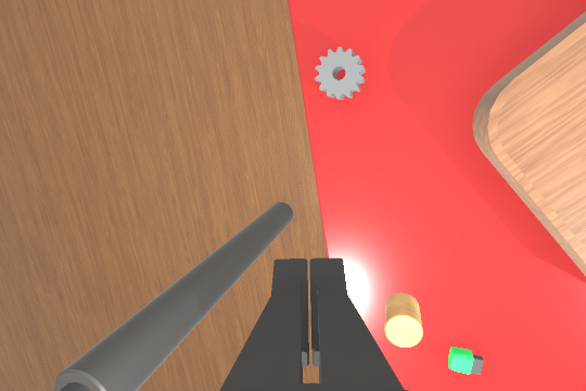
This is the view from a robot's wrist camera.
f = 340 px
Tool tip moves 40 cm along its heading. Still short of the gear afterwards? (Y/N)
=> N
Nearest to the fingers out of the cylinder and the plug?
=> The cylinder sits closer.
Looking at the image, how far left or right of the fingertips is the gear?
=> Best guess: 2.3 cm right.
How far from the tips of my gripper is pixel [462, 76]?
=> About 23.9 cm straight-line.
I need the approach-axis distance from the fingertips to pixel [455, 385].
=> 8.7 cm ahead.
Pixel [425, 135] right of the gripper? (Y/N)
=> Y
